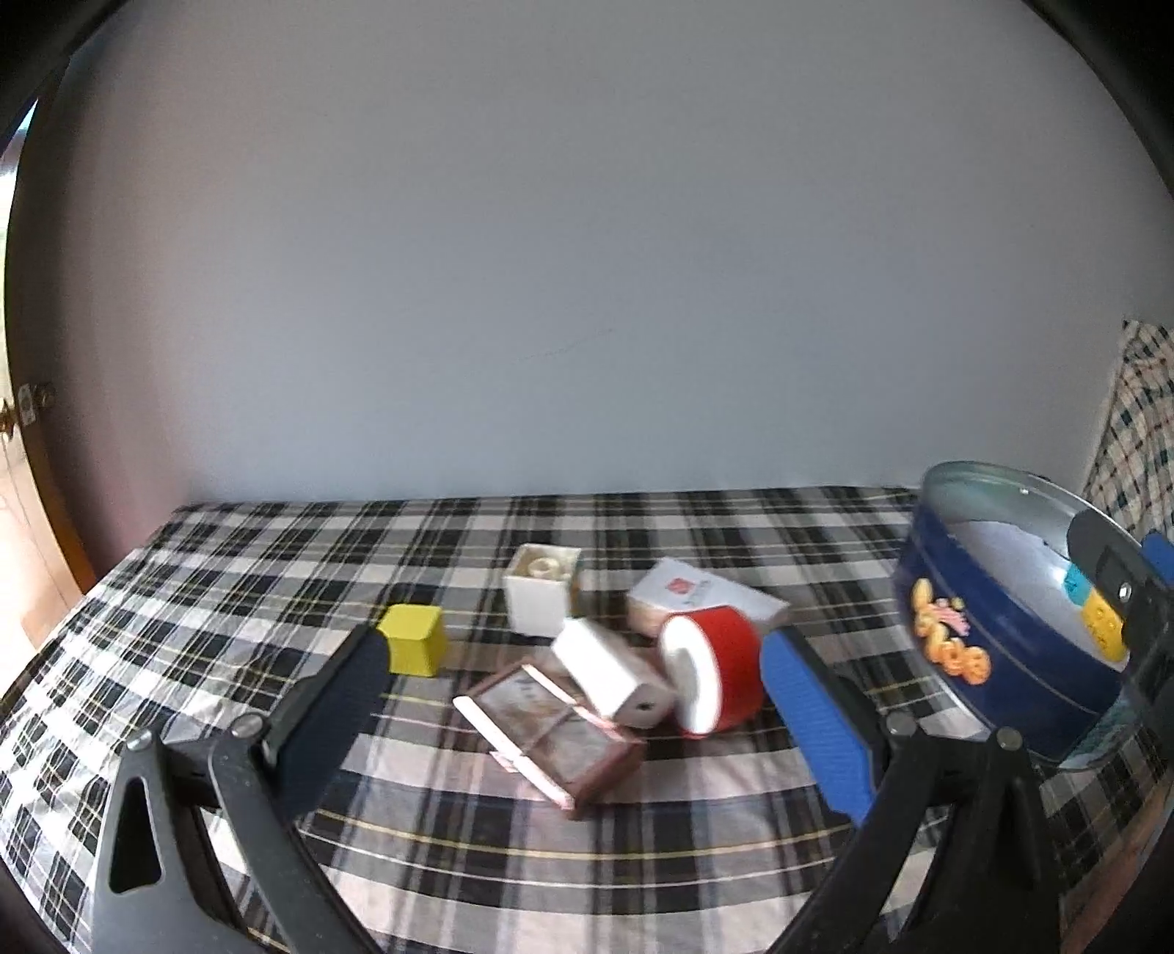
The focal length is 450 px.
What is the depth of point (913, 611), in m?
0.203
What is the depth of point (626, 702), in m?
0.160
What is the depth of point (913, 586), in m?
0.209
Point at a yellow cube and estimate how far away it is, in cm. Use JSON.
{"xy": [417, 643], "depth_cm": 19.8}
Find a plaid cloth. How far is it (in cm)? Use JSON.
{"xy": [711, 846], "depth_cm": 12.4}
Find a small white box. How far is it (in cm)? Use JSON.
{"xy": [540, 574], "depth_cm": 22.2}
